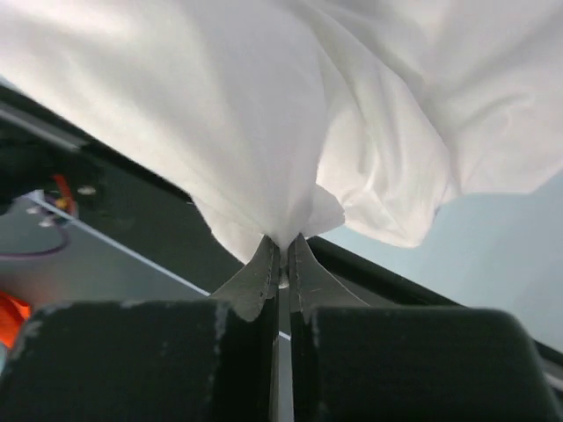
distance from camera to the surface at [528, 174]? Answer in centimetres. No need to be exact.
Somewhere near 25cm.

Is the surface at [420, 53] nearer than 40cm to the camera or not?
yep

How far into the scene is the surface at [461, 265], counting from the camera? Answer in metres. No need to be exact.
Looks like 0.30m.

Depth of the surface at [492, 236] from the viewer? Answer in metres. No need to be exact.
0.28m from the camera.

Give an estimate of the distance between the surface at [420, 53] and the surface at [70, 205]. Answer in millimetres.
I get 447mm.

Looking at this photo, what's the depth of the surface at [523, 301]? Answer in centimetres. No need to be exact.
Depth: 29cm.

